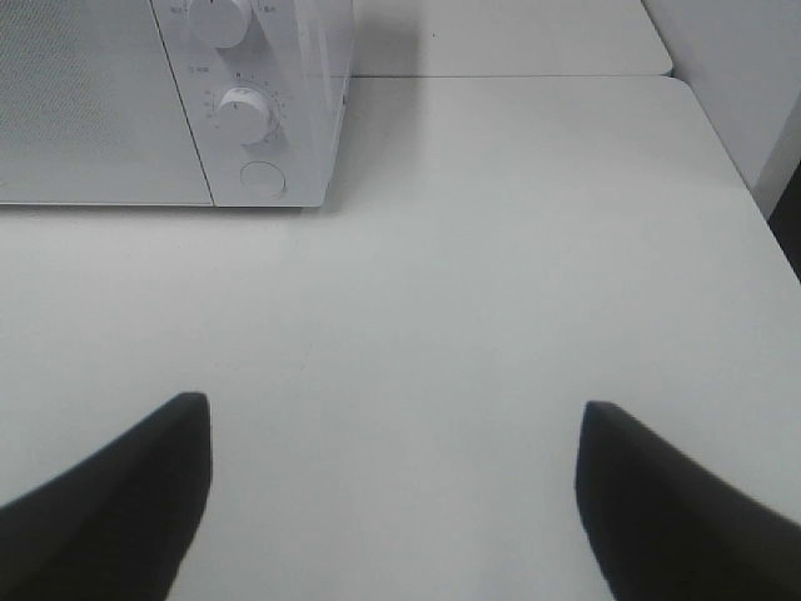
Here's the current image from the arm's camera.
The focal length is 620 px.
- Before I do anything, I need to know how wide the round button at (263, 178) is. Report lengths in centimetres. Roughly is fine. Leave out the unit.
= 3
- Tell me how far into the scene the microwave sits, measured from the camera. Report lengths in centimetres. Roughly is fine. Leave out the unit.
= 45
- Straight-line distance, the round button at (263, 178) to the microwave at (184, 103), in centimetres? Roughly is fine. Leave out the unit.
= 8
